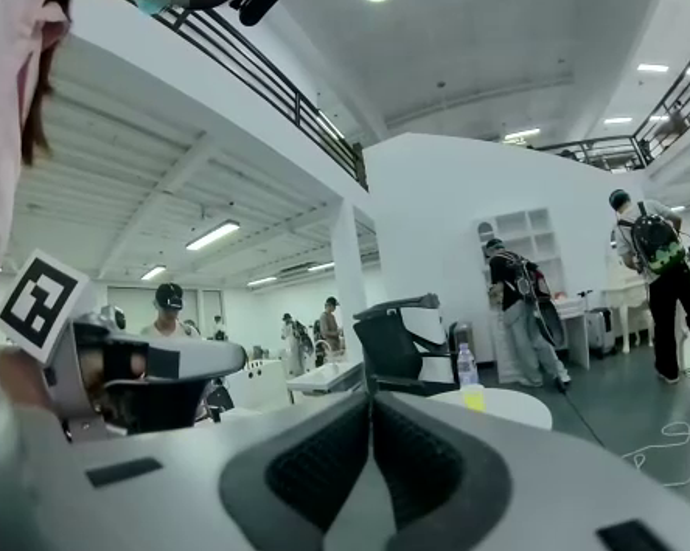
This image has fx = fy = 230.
(1) I need to know which is nearer the camera, the spot at pixel (286, 286) or the yellow cup seen at (474, 399).
Solution: the yellow cup seen at (474, 399)
(2) What distance is the spot at pixel (235, 135) from the camera at?
Solution: approximately 154 centimetres
(3) what depth is the spot at pixel (216, 176) at
Solution: approximately 222 centimetres
(4) what's the gap in depth from the spot at pixel (306, 117) to the spot at pixel (403, 131)
Solution: approximately 353 centimetres
(5) How far off is the yellow cup seen at (474, 399) from the spot at pixel (456, 79)?
Solution: approximately 683 centimetres
(6) Distance of the spot at pixel (456, 79) from the lens?
Solution: approximately 434 centimetres
